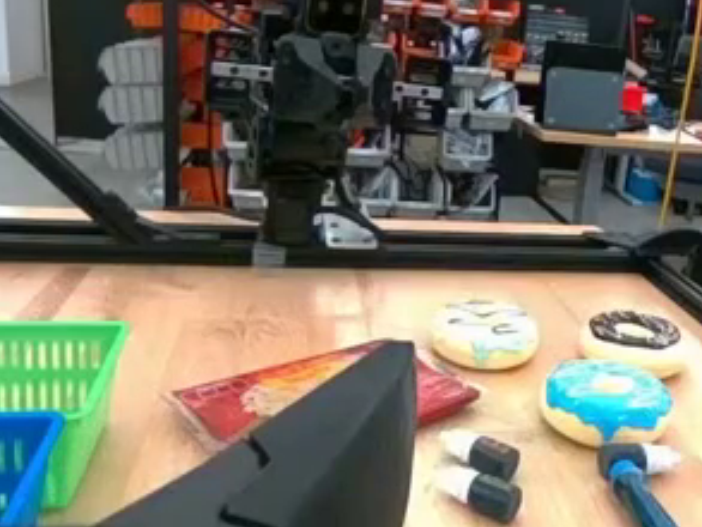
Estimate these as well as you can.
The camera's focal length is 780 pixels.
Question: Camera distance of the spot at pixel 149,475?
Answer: ~44.1 cm

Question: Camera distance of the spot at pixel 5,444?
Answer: ~38.5 cm

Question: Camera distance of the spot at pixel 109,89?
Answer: ~279.6 cm

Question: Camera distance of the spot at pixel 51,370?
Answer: ~49.7 cm

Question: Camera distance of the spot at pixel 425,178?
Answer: ~240.1 cm

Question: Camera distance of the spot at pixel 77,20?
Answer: ~454.7 cm

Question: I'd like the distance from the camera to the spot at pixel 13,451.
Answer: ~38.5 cm

